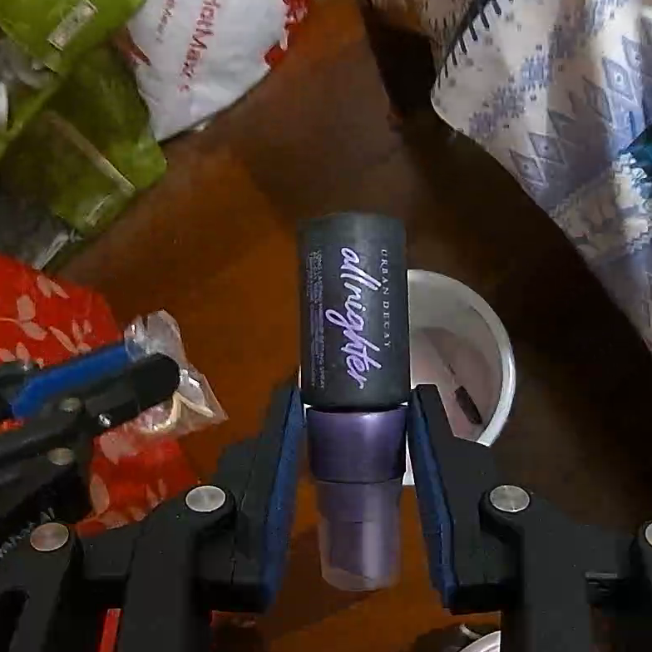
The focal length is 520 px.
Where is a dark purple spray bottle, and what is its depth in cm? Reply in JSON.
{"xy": [351, 256], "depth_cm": 11.2}
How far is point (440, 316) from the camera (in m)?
0.52
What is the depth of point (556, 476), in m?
0.53
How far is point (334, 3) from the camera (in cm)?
82.6
